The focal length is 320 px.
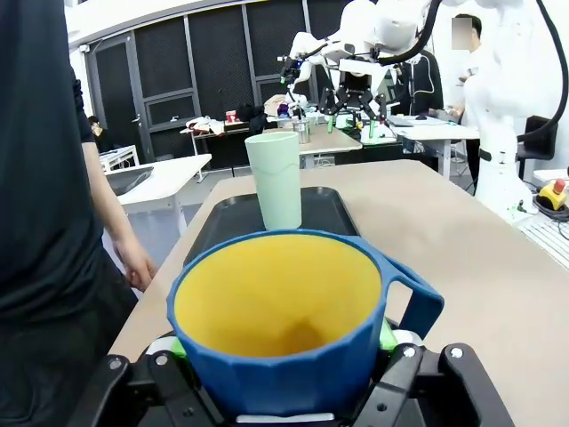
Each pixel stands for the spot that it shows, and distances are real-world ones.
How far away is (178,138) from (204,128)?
92.8cm

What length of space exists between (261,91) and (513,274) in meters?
4.600

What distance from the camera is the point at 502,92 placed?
2.027 feet

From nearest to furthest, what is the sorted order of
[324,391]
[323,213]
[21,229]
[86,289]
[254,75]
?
[324,391] → [21,229] → [86,289] → [323,213] → [254,75]

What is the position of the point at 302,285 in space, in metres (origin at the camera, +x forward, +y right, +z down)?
(0.134, 0.008, 0.028)

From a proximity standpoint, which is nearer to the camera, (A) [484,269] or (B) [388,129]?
(A) [484,269]

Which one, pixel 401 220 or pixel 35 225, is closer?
pixel 35 225

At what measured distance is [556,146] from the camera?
2101mm

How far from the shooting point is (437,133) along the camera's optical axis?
1.841 metres

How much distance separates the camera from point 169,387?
81 mm

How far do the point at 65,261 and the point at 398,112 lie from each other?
294.6 centimetres

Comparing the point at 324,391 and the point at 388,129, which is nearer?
the point at 324,391

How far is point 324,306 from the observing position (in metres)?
0.132

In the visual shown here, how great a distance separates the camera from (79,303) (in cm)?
33.9

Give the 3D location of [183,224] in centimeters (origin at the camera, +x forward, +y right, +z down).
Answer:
(123.9, -39.9, 2.2)

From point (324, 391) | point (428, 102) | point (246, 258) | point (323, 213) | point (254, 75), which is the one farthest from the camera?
point (254, 75)

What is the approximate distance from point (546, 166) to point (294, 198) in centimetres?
305.6

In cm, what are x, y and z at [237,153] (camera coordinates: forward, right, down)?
(429.6, -62.7, -89.5)

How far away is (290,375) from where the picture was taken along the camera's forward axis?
0.073 m

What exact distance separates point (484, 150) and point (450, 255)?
503 millimetres

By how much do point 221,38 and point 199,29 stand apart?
375 mm

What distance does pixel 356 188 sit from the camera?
723 mm

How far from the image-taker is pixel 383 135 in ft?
5.993
